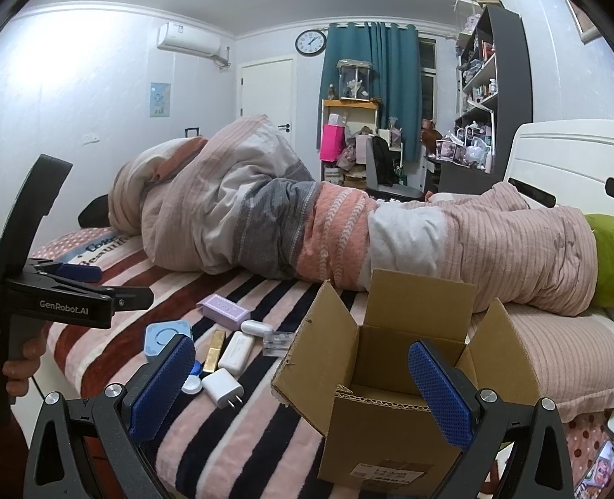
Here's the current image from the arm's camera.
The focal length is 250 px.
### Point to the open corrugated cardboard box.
<386, 418>

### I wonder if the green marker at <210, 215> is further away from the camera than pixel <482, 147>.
Not found

